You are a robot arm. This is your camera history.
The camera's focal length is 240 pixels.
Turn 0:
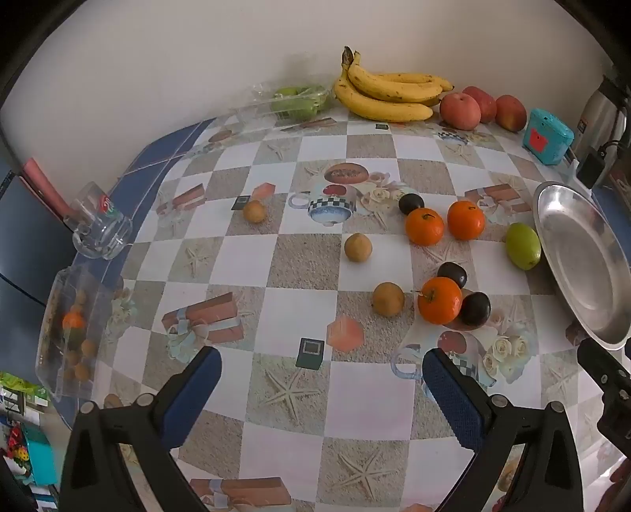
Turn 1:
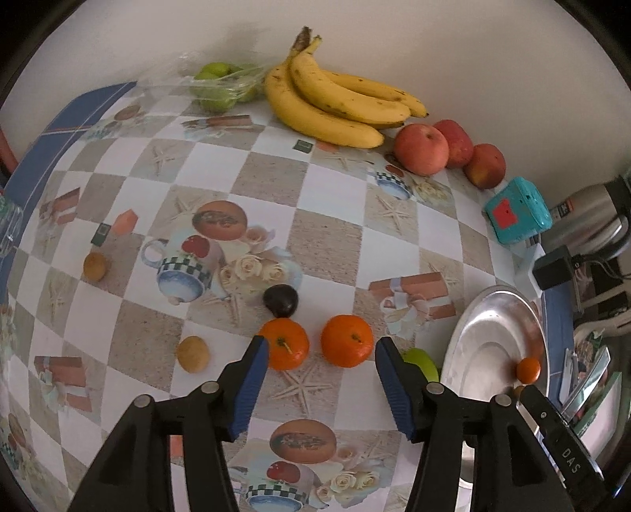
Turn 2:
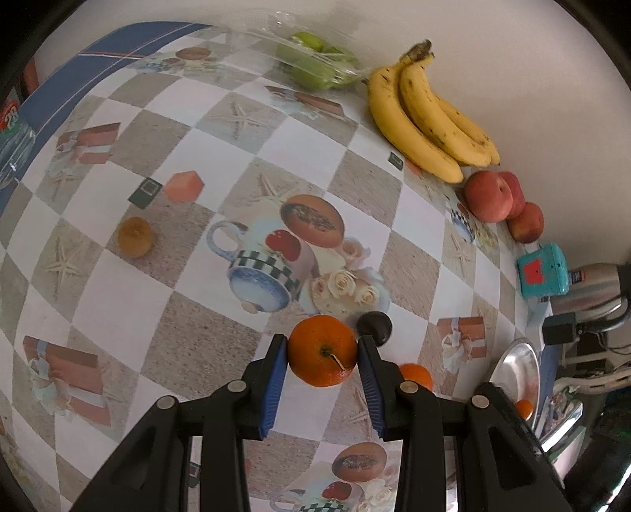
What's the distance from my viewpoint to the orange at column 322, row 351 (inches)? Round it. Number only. 4
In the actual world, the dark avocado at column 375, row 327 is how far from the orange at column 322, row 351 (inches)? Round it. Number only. 3
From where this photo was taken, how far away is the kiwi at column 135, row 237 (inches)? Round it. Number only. 5
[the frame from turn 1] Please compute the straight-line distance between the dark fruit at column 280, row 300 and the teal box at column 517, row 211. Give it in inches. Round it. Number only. 13
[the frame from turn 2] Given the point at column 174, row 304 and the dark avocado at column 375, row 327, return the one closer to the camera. point at column 174, row 304
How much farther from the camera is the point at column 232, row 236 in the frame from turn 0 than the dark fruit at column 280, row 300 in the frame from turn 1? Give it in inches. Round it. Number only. 3
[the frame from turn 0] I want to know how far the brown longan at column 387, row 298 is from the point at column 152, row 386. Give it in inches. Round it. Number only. 10
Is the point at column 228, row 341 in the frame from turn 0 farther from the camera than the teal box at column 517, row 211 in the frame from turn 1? No.
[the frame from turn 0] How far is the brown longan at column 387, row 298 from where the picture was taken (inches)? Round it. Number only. 7
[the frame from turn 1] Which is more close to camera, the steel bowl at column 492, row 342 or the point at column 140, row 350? point at column 140, row 350
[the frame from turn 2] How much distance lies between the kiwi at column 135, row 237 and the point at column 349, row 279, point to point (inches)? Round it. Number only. 6
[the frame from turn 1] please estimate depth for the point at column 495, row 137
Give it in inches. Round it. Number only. 12
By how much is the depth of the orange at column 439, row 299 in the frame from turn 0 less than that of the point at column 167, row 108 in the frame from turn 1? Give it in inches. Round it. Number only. 3
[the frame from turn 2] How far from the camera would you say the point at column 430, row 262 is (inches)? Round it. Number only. 9
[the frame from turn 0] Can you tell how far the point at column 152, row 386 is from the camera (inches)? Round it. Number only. 7
